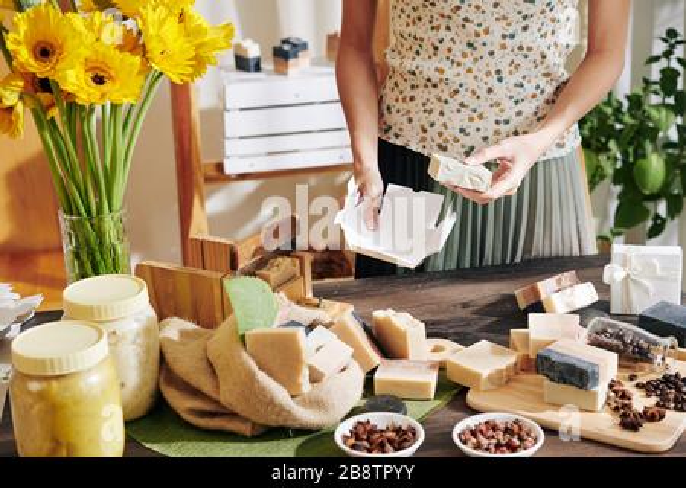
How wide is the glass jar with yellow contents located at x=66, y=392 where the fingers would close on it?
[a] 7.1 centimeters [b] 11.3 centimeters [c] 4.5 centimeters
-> b
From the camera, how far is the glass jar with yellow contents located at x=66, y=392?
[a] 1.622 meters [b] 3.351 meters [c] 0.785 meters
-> a
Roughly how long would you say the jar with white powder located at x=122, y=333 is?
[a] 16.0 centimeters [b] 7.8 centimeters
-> a
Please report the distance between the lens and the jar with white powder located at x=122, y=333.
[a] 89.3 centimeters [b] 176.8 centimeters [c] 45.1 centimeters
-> b
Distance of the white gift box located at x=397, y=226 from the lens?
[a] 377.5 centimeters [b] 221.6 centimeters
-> b
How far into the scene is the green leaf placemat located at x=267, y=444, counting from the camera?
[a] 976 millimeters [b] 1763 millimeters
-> b
